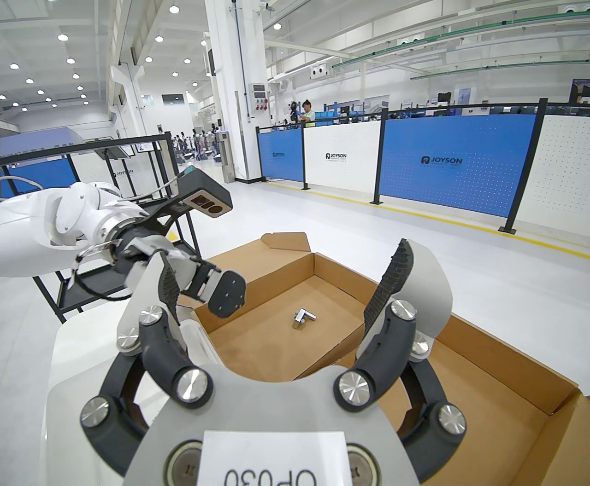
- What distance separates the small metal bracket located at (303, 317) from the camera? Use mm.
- That's 442 millimeters.
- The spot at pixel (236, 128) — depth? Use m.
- About 3.76 meters.
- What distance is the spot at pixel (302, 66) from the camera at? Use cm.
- Roughly 493 centimeters from the viewpoint.
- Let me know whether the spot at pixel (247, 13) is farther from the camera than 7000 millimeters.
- no
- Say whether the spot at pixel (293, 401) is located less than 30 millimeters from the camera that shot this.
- no
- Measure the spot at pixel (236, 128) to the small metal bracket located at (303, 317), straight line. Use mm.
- 3980 millimeters
